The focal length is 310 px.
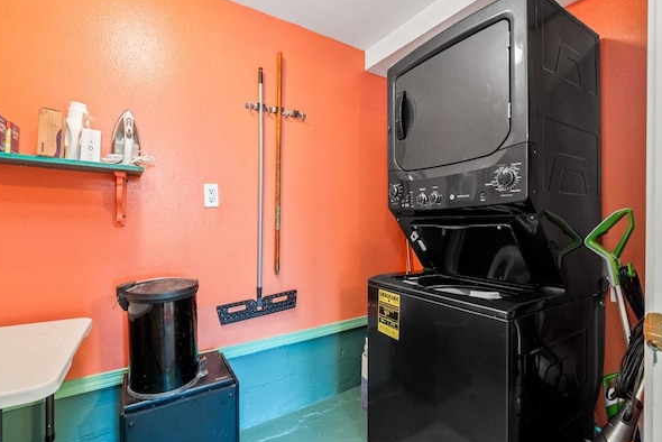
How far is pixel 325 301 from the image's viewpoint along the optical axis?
2.16 metres

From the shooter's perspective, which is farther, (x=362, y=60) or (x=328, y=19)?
(x=362, y=60)

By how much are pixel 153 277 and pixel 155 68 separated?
106cm

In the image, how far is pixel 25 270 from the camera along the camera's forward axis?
133 cm

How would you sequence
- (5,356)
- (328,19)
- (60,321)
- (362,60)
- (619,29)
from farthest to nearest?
(362,60)
(328,19)
(619,29)
(60,321)
(5,356)

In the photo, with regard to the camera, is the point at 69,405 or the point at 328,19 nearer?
the point at 69,405

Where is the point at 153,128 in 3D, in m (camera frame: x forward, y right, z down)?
(1.60, -0.91, -0.47)

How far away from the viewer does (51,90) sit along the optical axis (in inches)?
54.3

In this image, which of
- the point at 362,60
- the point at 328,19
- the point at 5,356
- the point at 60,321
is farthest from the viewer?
the point at 362,60

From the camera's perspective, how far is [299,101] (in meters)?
2.04

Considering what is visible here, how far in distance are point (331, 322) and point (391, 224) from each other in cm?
89

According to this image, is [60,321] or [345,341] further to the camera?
[345,341]

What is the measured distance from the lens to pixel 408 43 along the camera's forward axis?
1979 millimetres

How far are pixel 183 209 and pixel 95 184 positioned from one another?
15.5 inches

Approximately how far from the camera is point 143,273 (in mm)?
1565

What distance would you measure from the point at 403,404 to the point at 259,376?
3.01ft

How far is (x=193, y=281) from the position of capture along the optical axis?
140 centimetres

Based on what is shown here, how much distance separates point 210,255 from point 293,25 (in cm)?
153

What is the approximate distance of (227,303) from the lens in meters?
1.79

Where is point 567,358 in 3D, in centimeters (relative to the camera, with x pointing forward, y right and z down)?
(125, 93, 54)

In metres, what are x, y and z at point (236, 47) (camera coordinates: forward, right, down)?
(1.83, -0.55, -1.00)

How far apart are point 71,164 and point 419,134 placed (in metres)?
1.52

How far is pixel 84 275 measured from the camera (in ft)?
4.74
